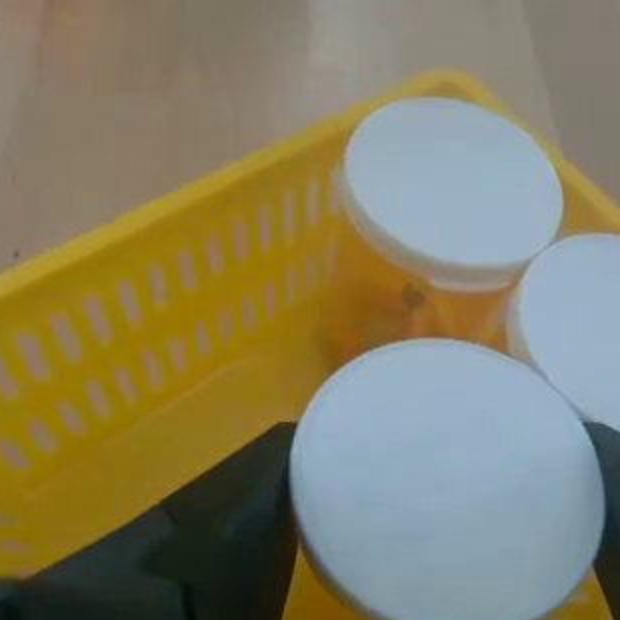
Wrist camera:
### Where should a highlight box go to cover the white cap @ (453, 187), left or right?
right

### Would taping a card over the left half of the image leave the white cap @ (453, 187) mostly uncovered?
yes

